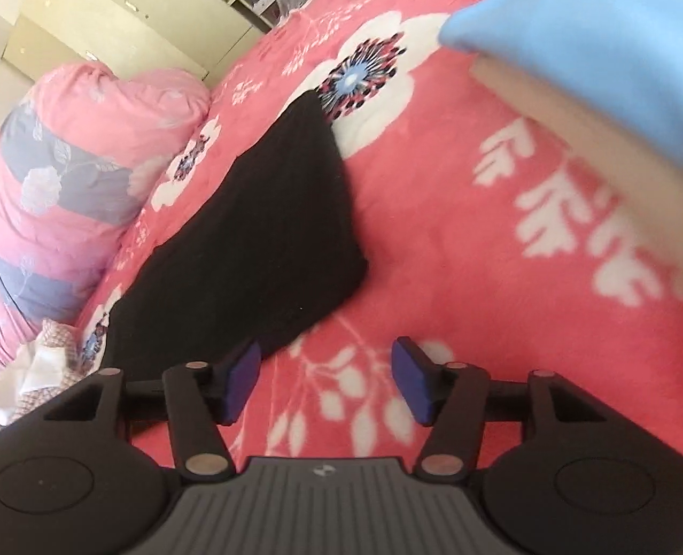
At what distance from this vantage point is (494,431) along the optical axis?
0.109m

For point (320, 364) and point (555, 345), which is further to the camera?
point (320, 364)

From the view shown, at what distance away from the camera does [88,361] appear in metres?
0.579

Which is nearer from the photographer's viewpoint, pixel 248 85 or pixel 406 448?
pixel 406 448

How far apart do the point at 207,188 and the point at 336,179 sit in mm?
318

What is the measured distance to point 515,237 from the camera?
14.5 cm

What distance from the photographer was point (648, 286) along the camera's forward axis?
0.096 m

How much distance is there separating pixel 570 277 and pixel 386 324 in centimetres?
8.1

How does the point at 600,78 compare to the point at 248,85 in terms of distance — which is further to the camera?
the point at 248,85

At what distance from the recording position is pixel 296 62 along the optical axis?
0.532 metres

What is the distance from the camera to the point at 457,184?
0.604ft

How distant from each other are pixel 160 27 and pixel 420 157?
213.1 cm

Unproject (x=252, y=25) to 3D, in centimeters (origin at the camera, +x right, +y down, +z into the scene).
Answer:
(-45.6, -131.1, 174.7)

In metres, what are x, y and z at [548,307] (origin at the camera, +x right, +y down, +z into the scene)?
(0.070, 0.011, 0.122)

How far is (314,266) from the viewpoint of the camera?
0.228m

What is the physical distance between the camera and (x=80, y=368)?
60.1 cm

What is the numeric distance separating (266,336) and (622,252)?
0.606 feet

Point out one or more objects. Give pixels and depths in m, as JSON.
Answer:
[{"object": "rolled pink-and-grey quilt", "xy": [50, 204], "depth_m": 0.688}]
